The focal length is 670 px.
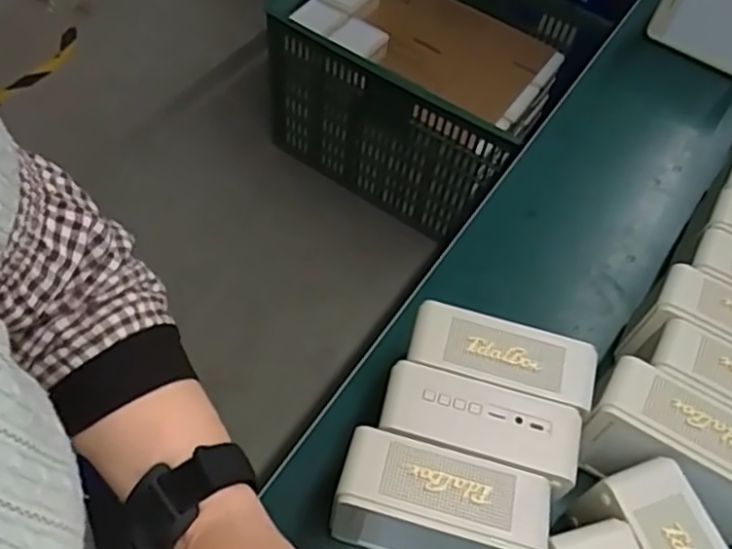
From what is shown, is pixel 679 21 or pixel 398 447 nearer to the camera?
pixel 398 447

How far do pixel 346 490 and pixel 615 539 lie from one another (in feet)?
0.57

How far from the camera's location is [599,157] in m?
0.78

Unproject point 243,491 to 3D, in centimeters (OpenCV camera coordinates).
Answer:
(-6.0, 10.5, 32.8)

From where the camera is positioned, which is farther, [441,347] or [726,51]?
[726,51]

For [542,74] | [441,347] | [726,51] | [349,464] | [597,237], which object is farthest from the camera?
[542,74]

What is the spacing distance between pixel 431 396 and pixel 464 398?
2.4 cm

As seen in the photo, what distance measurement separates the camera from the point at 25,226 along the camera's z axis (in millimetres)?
294

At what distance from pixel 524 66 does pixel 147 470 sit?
1437 millimetres

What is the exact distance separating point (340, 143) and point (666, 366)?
1.19m

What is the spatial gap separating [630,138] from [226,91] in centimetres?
139.2

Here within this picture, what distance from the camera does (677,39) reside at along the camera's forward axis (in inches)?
33.91

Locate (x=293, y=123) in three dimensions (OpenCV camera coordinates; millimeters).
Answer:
(-187, -389, 1693)

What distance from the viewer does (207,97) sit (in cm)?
195.6

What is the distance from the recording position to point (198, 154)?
6.426 ft

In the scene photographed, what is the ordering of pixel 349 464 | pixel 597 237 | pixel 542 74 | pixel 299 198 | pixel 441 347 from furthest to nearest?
1. pixel 299 198
2. pixel 542 74
3. pixel 597 237
4. pixel 441 347
5. pixel 349 464

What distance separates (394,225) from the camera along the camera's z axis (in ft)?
5.52

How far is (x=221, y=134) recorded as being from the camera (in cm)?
193.4

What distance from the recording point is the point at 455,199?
1.51 m

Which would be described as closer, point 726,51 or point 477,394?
point 477,394

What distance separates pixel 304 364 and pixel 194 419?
4.005 ft

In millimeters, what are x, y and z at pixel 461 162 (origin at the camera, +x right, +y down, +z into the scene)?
(204, -241, 1420)

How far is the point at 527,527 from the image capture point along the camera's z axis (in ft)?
1.44
